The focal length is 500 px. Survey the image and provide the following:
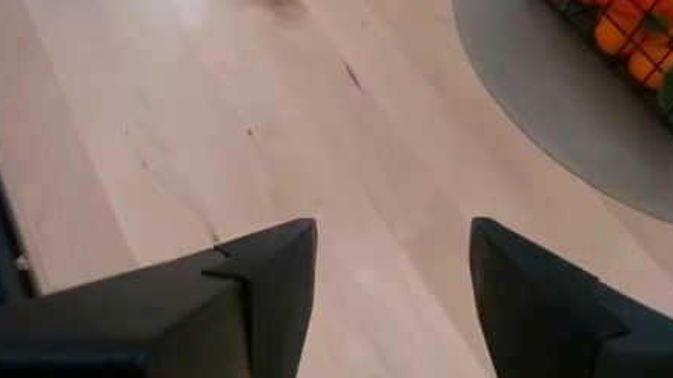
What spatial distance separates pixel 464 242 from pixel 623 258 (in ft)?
0.346

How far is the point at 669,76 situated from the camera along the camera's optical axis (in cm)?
34.8

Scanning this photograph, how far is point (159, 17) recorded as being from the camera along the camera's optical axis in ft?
1.220

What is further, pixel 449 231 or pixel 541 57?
pixel 541 57

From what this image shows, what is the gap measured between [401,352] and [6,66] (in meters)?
0.324

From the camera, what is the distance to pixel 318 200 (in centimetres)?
32.0

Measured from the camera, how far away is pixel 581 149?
1.164 ft

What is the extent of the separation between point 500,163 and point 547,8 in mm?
169

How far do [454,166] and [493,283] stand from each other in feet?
0.838

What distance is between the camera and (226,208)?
0.313m

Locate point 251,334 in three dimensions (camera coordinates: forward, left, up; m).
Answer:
(0.067, 0.011, -0.019)

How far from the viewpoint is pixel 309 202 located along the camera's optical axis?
319mm

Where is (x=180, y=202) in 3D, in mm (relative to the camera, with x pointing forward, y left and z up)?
(312, 96, -8)

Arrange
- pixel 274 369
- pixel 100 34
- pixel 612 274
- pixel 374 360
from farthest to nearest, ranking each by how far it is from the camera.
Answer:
pixel 100 34 > pixel 612 274 > pixel 374 360 > pixel 274 369

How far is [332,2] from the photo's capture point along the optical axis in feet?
1.294

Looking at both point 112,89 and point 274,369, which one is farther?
point 112,89

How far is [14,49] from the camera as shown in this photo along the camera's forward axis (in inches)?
13.78

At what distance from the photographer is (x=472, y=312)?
29.8 centimetres

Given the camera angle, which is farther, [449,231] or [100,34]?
[100,34]

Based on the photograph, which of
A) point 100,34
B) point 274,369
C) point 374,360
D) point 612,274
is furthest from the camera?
point 100,34

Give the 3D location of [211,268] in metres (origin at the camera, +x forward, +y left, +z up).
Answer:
(0.070, 0.017, -0.011)

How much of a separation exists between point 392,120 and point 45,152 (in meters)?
0.229

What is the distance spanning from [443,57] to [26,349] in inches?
14.77
